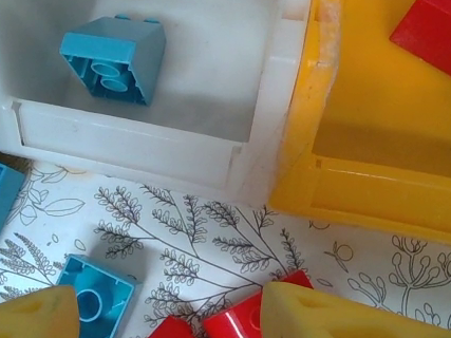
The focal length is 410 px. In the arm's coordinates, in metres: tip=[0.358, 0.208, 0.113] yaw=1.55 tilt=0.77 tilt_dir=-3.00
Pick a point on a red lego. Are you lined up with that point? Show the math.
Red lego: at (449, 15)
Where the gripper would land if it went straight down: (201, 293)
Offset right in the image ~ 0.109 m
Offset up in the image ~ 0.106 m
Image right, in the arm's axes = (cos(yaw), sin(yaw)) = (cos(1.55), sin(1.55)) = (0.021, 1.000)
Image up, in the arm's axes = (-sin(yaw), cos(yaw)) = (-1.000, 0.021)
Move = offset right * image right + offset up * image up = 0.109 * (0.021, 1.000) + 0.106 * (-1.000, 0.021) = (-0.104, 0.111) m
Target = tip + move = (0.358, 0.208) + (-0.104, 0.111) = (0.254, 0.319) m
Length of the move = sqrt((-0.104)**2 + 0.111**2) = 0.152 m
Lined up (within 0.02 m)? 0.152 >= 0.02, so no
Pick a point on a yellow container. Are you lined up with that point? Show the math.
Yellow container: at (374, 190)
Where the gripper would land if it went straight down: (201, 293)
Offset right in the image ~ 0.066 m
Offset up in the image ~ 0.034 m
Image right, in the arm's axes = (cos(yaw), sin(yaw)) = (cos(1.55), sin(1.55)) = (0.021, 1.000)
Image up, in the arm's axes = (-sin(yaw), cos(yaw)) = (-1.000, 0.021)
Move = offset right * image right + offset up * image up = 0.066 * (0.021, 1.000) + 0.034 * (-1.000, 0.021) = (-0.033, 0.067) m
Target = tip + move = (0.358, 0.208) + (-0.033, 0.067) = (0.325, 0.275) m
Length of the move = sqrt((-0.033)**2 + 0.067**2) = 0.075 m
Lined up (within 0.02 m)? 0.075 >= 0.02, so no
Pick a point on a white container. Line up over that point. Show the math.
White container: at (141, 130)
Where the gripper would land if it went straight down: (201, 293)
Offset right in the image ~ -0.017 m
Offset up in the image ~ 0.062 m
Image right, in the arm's axes = (cos(yaw), sin(yaw)) = (cos(1.55), sin(1.55)) = (0.021, 1.000)
Image up, in the arm's axes = (-sin(yaw), cos(yaw)) = (-1.000, 0.021)
Move = offset right * image right + offset up * image up = -0.017 * (0.021, 1.000) + 0.062 * (-1.000, 0.021) = (-0.062, -0.016) m
Target = tip + move = (0.358, 0.208) + (-0.062, -0.016) = (0.296, 0.192) m
Length of the move = sqrt((-0.062)**2 + (-0.016)**2) = 0.064 m
Already lined up (within 0.02 m)? 0.064 >= 0.02, so no
